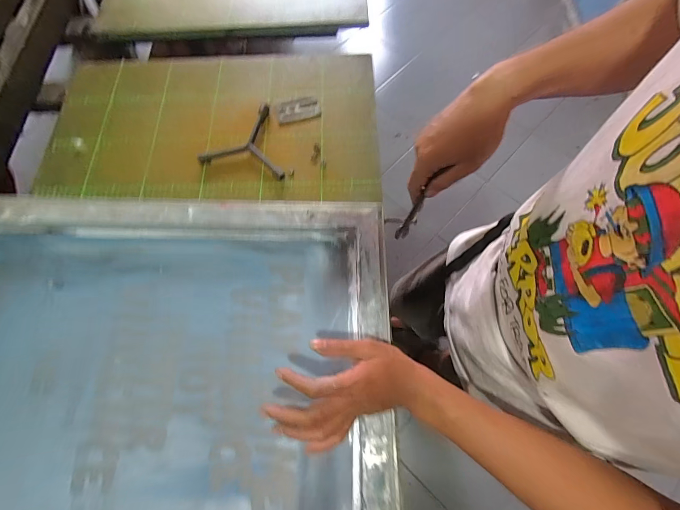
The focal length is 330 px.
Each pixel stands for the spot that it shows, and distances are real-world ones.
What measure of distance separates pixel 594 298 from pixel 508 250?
125 millimetres

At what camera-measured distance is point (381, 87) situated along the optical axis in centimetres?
199.5

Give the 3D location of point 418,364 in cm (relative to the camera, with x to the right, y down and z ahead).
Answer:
(9.1, 12.8, 38.0)

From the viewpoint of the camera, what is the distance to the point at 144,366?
1.417 feet

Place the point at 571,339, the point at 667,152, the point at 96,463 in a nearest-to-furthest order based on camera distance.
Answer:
the point at 667,152
the point at 571,339
the point at 96,463

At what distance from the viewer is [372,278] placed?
46.1 centimetres

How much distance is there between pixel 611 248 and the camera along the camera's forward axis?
0.22m

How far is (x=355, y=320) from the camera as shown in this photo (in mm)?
460

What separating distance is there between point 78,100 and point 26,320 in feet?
1.40

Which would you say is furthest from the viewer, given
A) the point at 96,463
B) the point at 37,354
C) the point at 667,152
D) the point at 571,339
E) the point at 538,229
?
the point at 37,354

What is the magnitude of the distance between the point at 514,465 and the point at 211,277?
42.2cm

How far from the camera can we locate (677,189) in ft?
0.59

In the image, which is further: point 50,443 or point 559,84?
point 50,443

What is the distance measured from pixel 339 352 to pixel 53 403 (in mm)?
373

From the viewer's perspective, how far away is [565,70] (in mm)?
304

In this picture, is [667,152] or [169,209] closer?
[667,152]

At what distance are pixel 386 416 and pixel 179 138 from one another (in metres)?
0.58

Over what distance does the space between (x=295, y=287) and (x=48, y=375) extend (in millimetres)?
336

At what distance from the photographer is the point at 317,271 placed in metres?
0.48

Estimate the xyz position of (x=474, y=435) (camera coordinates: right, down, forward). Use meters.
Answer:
(0.137, 0.183, 0.332)

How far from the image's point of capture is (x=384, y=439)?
0.39m

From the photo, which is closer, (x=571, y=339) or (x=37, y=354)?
(x=571, y=339)

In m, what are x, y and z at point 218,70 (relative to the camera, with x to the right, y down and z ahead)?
(-0.242, -0.365, 0.648)
